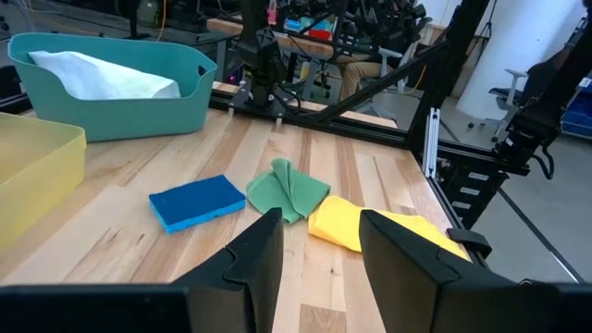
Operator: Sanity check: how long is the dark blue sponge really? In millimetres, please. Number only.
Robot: 110
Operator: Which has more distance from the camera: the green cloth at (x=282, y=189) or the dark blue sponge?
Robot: green cloth
